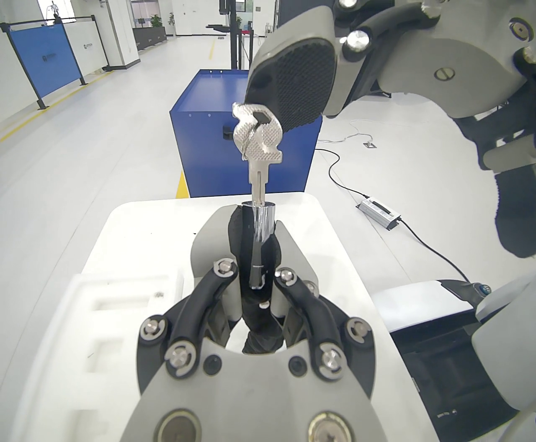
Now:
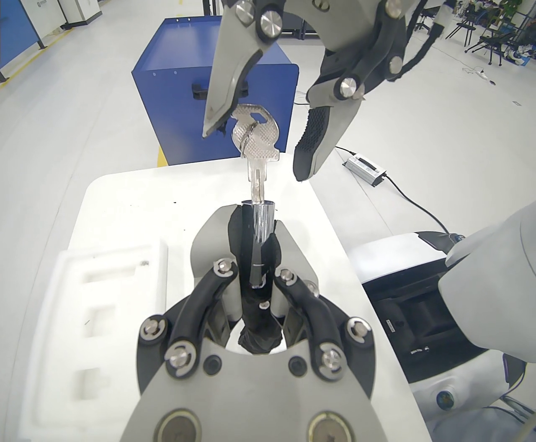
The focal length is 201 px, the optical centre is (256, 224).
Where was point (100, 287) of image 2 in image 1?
[109, 317]
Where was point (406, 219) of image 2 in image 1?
[424, 266]
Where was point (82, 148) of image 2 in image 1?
[108, 175]
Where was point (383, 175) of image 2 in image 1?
[398, 219]
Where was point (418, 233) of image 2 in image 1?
[440, 281]
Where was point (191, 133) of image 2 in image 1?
[218, 168]
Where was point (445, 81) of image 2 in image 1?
[454, 132]
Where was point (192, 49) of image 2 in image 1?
[224, 96]
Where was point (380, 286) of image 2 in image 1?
[404, 338]
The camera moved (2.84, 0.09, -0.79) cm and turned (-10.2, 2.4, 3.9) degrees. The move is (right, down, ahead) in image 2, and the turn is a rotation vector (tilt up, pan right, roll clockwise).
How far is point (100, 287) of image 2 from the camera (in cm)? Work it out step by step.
Match in image 1: (109, 317)
Lens distortion: too large to triangulate
Estimated depth ≈ 35.1 cm
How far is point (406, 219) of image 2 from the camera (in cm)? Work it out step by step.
Match in image 1: (424, 266)
Lens distortion: too large to triangulate
Estimated depth ≈ 126.1 cm
